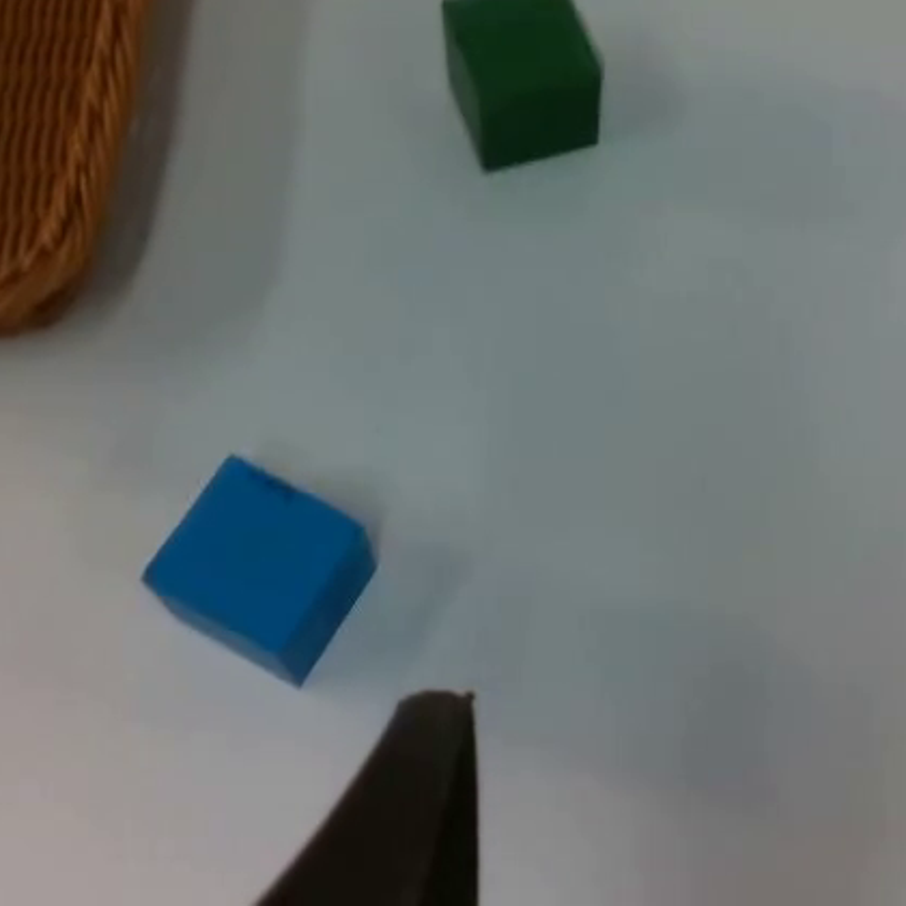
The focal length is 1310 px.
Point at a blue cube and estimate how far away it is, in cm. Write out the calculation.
Location: (259, 564)
Opposite edges: (186, 516), (345, 617)
Span in the image = √((345 − 186)² + (617 − 516)²) = 188 px
Physical span ≈ 6.1 cm
Distance = focal length × physical span / span in the image = 1310 × 6.1 / 188 = 42.5 cm
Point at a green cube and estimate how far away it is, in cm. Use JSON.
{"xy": [521, 67], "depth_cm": 48.0}
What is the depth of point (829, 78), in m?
0.54
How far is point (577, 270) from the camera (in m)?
0.50
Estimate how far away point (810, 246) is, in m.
0.51
